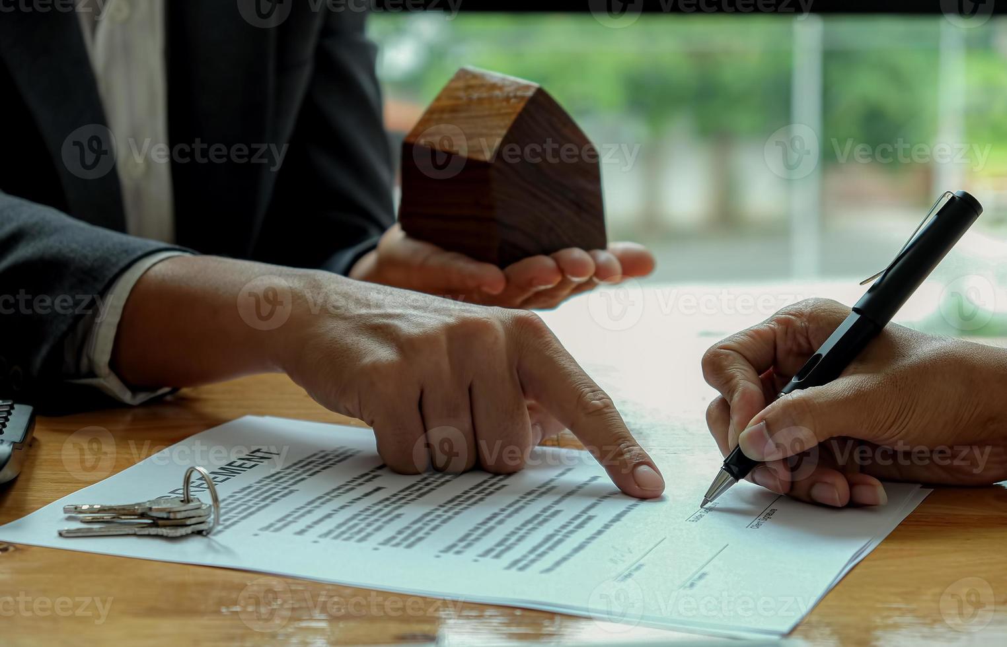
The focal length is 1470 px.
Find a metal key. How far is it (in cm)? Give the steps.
Position in the image: (151, 514)
Edge pixels: (61, 530), (219, 506)
Size in the image = sqrt((219 - 61)^2 + (530 - 506)^2) = 160 px
True size ≈ 5.3 cm
Depth = focal length * true size / size in the image = 1470 * 5.3 / 160 = 48.7 cm
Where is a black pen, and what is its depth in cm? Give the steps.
Position in the image: (870, 312)
Edge pixels: (704, 505), (970, 197)
Size in the image = sqrt((970 - 704)^2 + (505 - 197)^2) = 407 px
True size ≈ 14.6 cm
Depth = focal length * true size / size in the image = 1470 * 14.6 / 407 = 52.7 cm
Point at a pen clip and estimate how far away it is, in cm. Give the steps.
Position in the image: (910, 236)
Edge pixels: (866, 284), (949, 191)
Size in the image = sqrt((949 - 866)^2 + (284 - 191)^2) = 125 px
True size ≈ 4.6 cm
Depth = focal length * true size / size in the image = 1470 * 4.6 / 125 = 54.1 cm
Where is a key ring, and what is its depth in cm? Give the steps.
Position in the image: (209, 488)
Edge pixels: (190, 467), (217, 525)
Size in the image = sqrt((217 - 190)^2 + (525 - 467)^2) = 64 px
True size ≈ 2.1 cm
Depth = focal length * true size / size in the image = 1470 * 2.1 / 64 = 48.2 cm
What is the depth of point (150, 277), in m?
0.617
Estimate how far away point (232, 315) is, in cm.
60.0
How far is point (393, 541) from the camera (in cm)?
47.1
